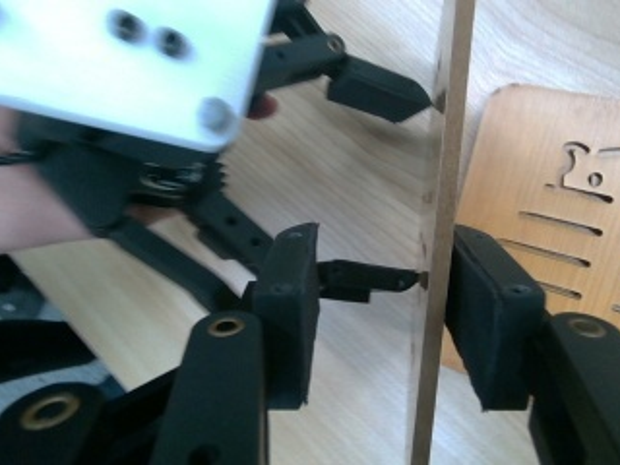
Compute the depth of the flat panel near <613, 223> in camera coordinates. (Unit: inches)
6.8
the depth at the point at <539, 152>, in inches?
7.2
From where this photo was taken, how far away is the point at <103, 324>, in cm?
32.7
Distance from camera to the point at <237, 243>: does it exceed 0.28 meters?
no
